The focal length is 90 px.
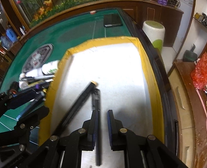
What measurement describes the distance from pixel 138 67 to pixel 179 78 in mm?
749

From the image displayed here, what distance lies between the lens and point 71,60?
24.1 cm

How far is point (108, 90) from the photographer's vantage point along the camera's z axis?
7.00 inches

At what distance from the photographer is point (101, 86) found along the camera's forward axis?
0.608 feet

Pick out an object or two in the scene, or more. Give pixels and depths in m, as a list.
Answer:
- white tray [148, 71]: 0.144 m

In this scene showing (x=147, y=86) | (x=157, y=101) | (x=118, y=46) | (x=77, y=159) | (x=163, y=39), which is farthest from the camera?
(x=163, y=39)

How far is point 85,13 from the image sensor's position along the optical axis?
478mm

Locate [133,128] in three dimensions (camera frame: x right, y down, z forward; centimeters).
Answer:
(4.9, 7.3, 13.3)

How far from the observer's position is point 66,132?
147mm

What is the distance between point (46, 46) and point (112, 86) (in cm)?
36.9

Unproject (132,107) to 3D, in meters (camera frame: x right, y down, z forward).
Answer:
(0.051, 0.042, 0.152)

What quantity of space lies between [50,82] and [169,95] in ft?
0.919

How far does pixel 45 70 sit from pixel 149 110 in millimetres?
262

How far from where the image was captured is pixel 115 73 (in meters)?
0.194

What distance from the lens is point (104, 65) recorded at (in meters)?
0.210

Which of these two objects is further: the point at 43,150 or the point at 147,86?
the point at 147,86
